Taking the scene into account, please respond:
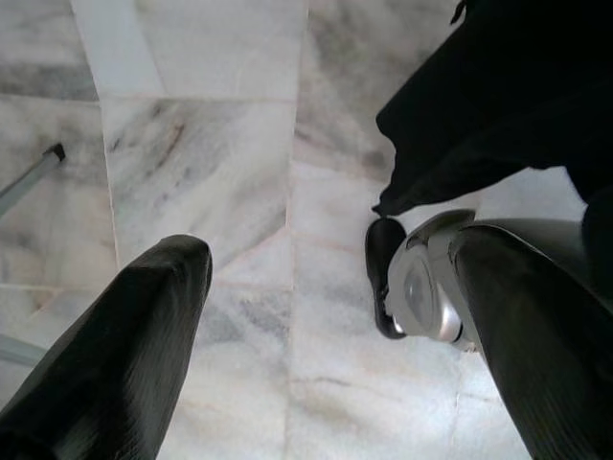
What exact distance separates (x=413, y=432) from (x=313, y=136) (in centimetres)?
52.4

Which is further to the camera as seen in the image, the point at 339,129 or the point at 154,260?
the point at 339,129

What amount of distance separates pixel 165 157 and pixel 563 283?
2.257 feet

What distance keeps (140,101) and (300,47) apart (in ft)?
0.955

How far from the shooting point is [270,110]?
0.656 meters

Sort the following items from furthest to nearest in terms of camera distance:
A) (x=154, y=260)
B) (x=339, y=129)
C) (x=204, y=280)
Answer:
(x=339, y=129) → (x=204, y=280) → (x=154, y=260)

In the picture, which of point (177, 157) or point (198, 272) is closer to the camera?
point (198, 272)

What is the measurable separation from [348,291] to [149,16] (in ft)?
1.911

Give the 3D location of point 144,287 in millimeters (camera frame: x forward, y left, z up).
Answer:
(68, 29, -10)

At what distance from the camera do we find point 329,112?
2.122 ft

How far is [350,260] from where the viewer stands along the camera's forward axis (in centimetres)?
65.1

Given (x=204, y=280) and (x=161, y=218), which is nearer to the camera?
(x=204, y=280)

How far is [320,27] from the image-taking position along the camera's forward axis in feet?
2.124

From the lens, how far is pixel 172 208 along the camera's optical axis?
67.5 cm

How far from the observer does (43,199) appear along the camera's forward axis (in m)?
0.698

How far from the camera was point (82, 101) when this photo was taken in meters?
0.687

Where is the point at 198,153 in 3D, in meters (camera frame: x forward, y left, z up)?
(0.669, 0.190, 0.130)

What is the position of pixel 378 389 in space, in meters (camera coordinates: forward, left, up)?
(0.658, -0.116, -0.269)

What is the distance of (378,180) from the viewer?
0.641 metres

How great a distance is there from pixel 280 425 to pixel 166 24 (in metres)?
0.718

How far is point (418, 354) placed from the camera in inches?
25.60

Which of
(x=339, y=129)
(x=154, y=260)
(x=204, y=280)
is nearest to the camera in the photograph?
(x=154, y=260)

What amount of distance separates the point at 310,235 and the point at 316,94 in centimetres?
23.4
